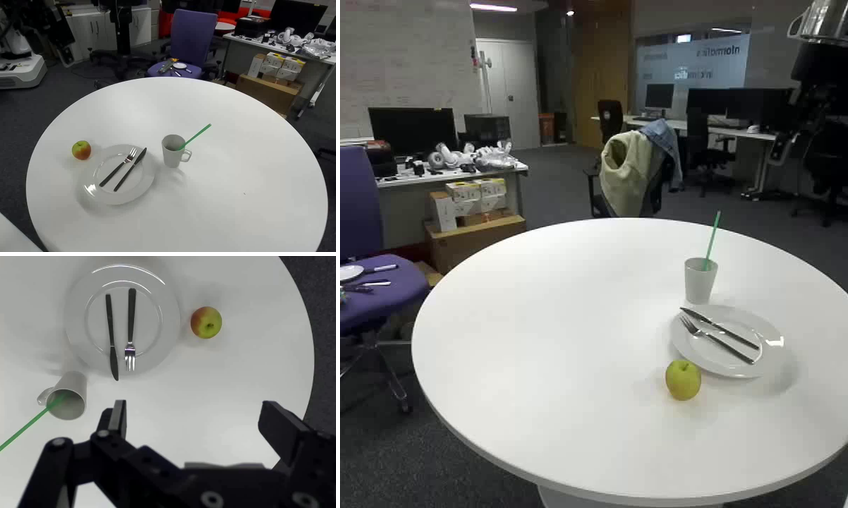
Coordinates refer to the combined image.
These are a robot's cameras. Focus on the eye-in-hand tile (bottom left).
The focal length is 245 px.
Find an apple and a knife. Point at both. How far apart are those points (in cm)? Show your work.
Apple: pixel (205, 323), depth ≈ 51.9 cm
Knife: pixel (110, 329), depth ≈ 56.1 cm
Offset in the image plane ≈ 20.8 cm
Depth offset = 56.1 - 51.9 = 4.2 cm
Distance = sqrt(offset in the image plane^2 + depth offset^2) = sqrt(20.8^2 + 4.2^2) = 21.2 cm
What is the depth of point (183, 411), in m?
0.70
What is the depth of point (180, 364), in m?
0.62
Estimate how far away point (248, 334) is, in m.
0.59
